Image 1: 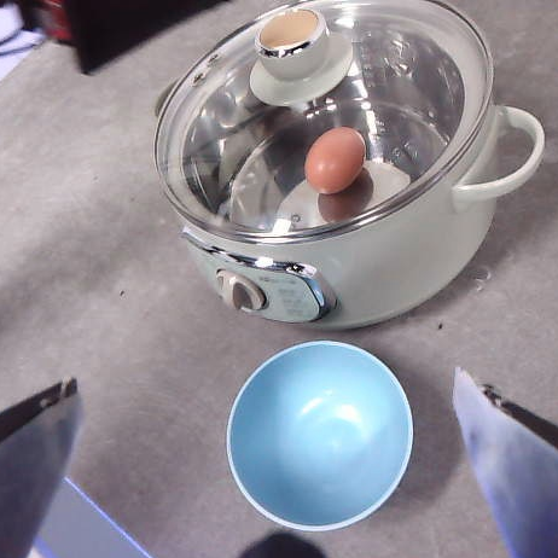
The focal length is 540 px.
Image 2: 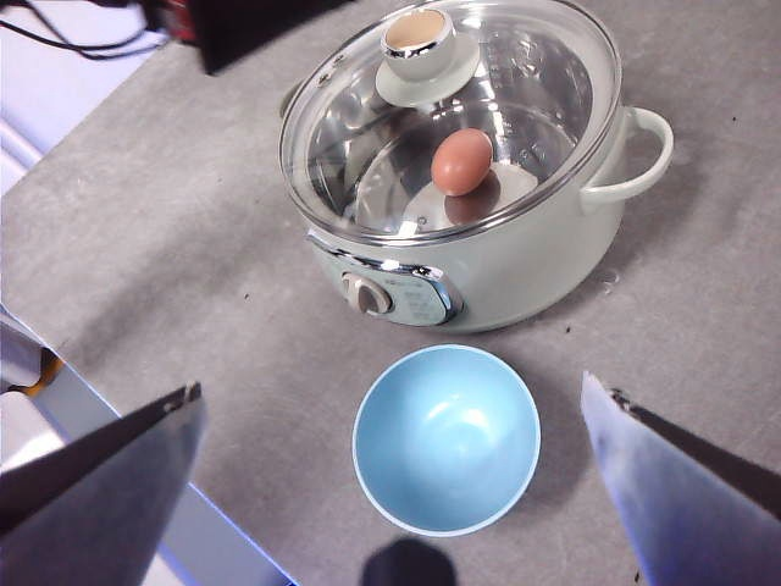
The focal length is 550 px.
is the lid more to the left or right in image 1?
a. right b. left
a
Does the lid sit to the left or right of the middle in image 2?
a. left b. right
b
